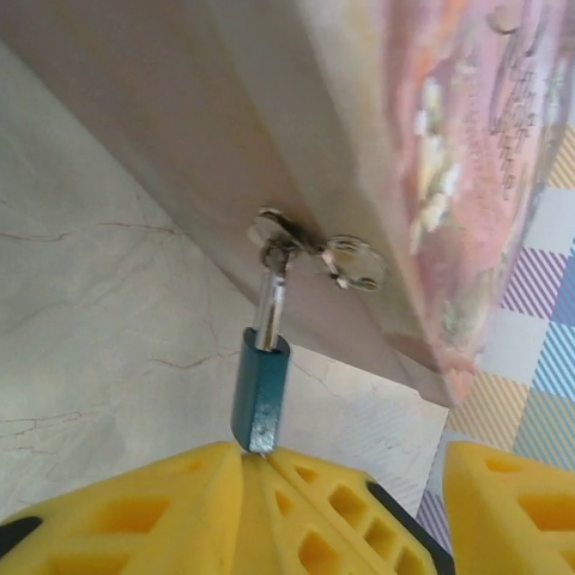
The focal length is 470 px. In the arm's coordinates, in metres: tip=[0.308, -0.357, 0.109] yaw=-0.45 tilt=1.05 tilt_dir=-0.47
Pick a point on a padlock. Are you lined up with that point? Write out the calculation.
Padlock: pixel (260, 388)
Where the gripper would land if lowered straight down: (66, 343)
Error right in the image ≈ 0.008 m
Error up in the image ≈ 0.005 m, after correcting for the viewing angle (in raw pixels, the point is below the landing spot)
Image right, in the arm's axes = (cos(yaw), sin(yaw)) = (cos(-0.45), sin(-0.45)) = (0.900, -0.435)
Image up, in the arm's axes = (-sin(yaw), cos(yaw)) = (0.435, 0.900)
Move = error right × image right + error up × image up = 0.008 × (0.900, -0.435) + 0.005 × (0.435, 0.900) = (0.009, 0.001) m
Target = tip + move = (0.308, -0.357) + (0.009, 0.001) = (0.317, -0.356) m
Distance to move = √(0.009² + 0.001²) = 0.009 m
Lined up (within 0.02 m)? 0.009 < 0.02, so yes
